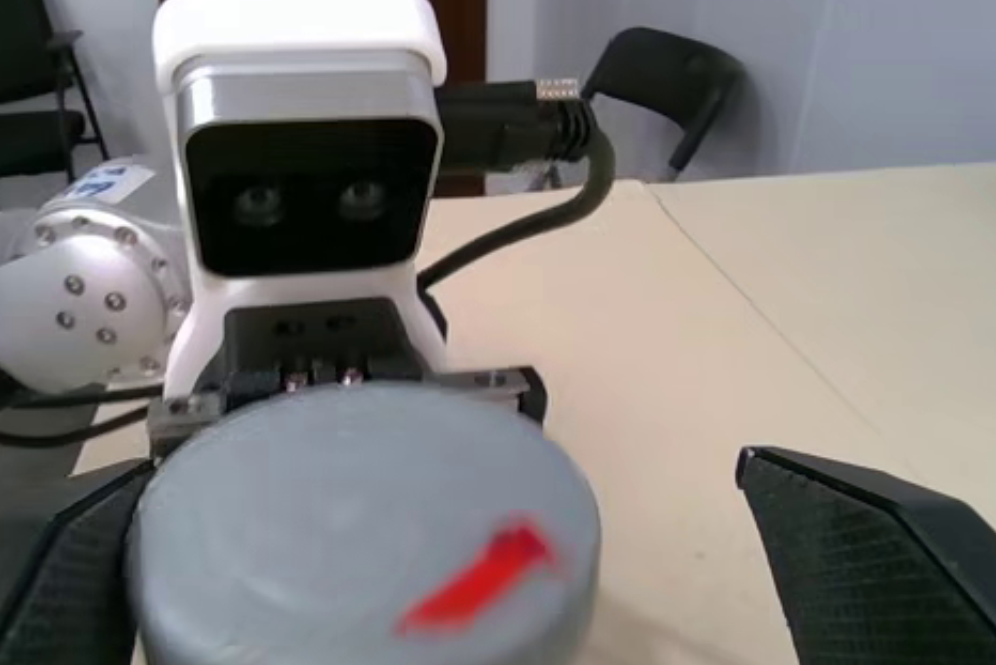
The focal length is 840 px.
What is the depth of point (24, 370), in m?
0.258
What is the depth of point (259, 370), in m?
0.160
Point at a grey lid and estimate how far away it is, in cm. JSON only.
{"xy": [293, 533], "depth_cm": 8.1}
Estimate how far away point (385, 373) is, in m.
0.166
